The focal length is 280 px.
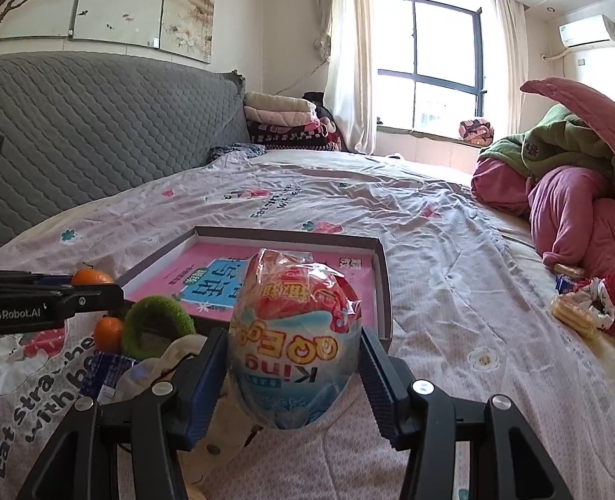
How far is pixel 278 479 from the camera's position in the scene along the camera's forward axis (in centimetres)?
12.9

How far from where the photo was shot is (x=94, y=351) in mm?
202

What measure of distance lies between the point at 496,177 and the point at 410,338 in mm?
795

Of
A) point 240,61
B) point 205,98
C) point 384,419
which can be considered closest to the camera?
point 384,419

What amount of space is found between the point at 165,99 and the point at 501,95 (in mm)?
3049

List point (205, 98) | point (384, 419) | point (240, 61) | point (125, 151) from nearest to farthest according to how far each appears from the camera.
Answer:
point (384, 419) → point (125, 151) → point (205, 98) → point (240, 61)

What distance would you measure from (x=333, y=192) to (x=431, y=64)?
3.303 m

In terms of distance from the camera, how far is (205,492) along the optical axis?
11.4cm

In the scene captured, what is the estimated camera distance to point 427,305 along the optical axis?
303 millimetres

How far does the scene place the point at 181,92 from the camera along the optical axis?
112.9 cm

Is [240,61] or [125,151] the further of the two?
[240,61]

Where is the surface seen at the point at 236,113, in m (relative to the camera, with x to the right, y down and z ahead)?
(-0.463, -0.926, 1.688)

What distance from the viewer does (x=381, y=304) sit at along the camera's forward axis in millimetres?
282

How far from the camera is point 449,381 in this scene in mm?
203

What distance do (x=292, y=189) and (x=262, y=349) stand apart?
68.4cm

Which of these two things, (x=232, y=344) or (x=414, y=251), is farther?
(x=414, y=251)

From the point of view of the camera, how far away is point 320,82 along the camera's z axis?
8.083 feet

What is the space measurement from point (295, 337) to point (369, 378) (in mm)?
31

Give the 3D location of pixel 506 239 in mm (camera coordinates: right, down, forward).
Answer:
(466, -29, 534)

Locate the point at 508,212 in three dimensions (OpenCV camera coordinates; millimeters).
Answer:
(643, -126, 722)

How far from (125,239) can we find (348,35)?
9.111 ft

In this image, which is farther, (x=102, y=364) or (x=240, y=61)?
(x=240, y=61)

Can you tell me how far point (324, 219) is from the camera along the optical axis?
56.8 cm
